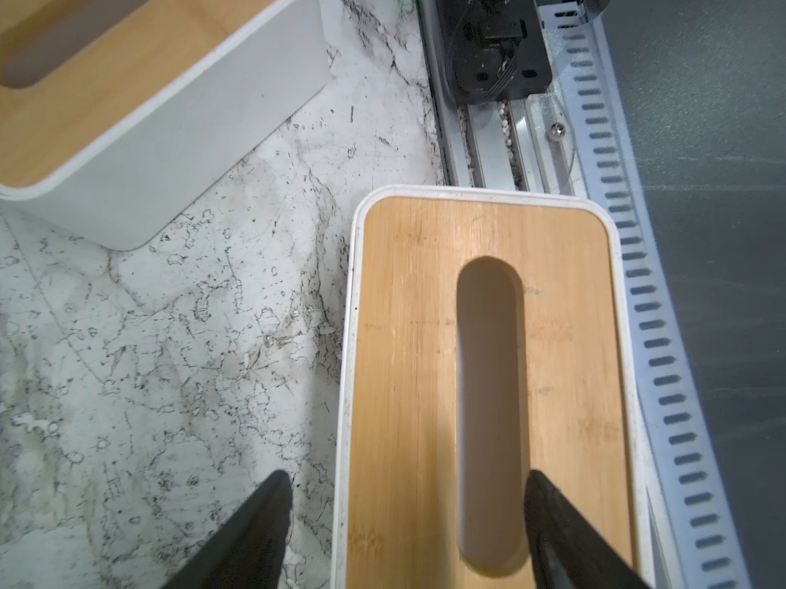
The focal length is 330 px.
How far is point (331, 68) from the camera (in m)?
0.219
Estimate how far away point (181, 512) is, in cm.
16.6
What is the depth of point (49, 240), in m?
0.181
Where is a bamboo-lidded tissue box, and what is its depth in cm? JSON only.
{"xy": [457, 254], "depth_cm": 14.5}
